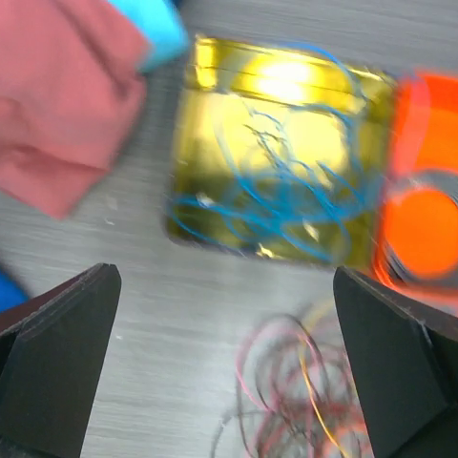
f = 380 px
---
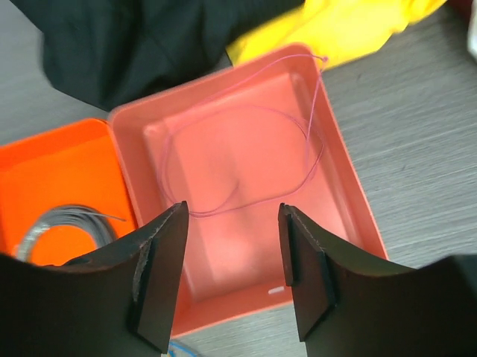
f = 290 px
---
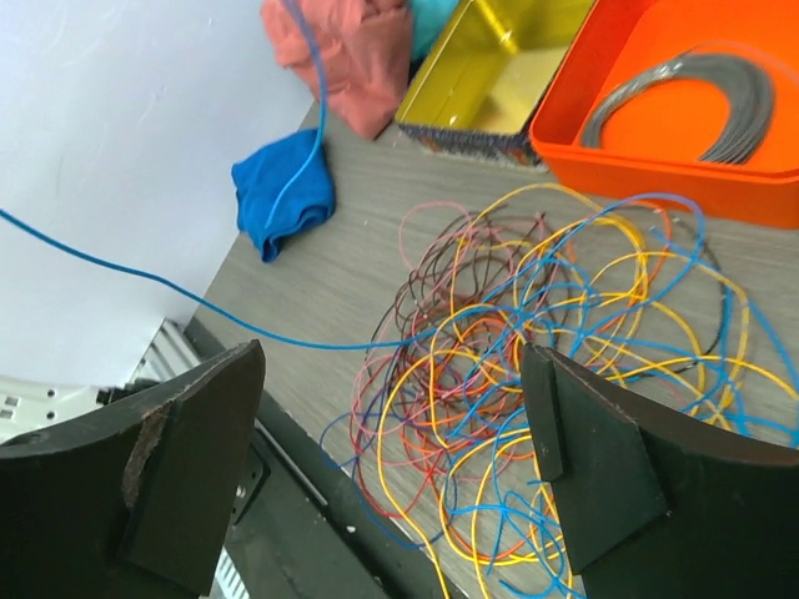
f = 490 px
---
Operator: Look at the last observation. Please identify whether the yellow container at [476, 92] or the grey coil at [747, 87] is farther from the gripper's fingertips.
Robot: The yellow container
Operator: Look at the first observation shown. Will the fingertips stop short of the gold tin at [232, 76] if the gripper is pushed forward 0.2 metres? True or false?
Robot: True
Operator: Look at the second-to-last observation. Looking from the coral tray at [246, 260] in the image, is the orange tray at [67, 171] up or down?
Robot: Up
